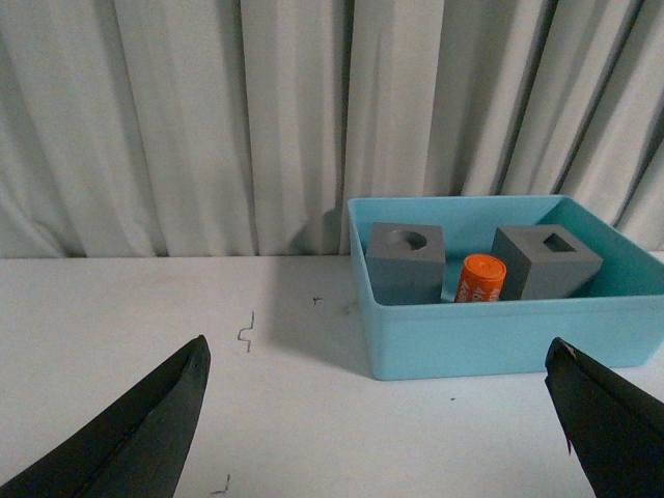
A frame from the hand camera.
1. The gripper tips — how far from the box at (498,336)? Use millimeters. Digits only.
335
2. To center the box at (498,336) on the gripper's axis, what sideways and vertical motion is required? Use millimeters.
right 151, down 196
